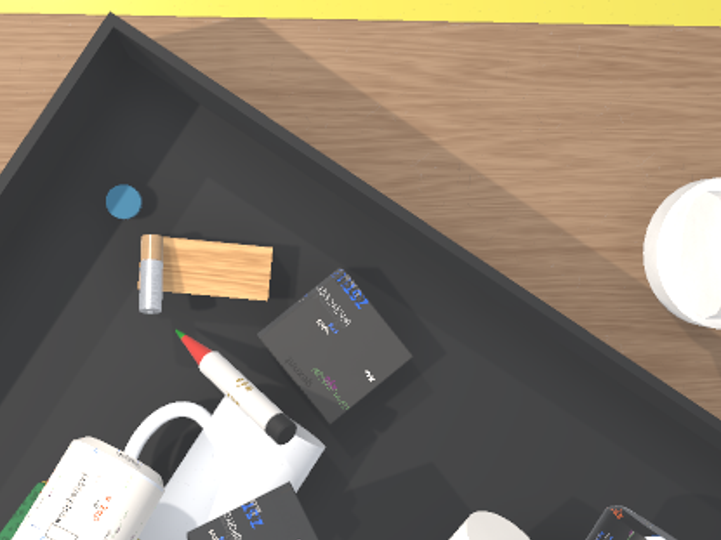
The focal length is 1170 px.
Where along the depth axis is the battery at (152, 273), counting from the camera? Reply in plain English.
0.756 m.
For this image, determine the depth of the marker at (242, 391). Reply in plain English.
Around 0.737 m.
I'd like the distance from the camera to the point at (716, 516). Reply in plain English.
0.859 m from the camera.
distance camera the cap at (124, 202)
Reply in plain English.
Somewhere near 0.786 m.
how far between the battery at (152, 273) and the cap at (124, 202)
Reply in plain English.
Straight line: 0.060 m.
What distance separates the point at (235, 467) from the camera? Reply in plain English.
About 0.743 m from the camera.
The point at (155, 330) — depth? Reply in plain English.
It's roughly 0.807 m from the lens.
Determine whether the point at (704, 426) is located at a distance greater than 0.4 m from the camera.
Yes.
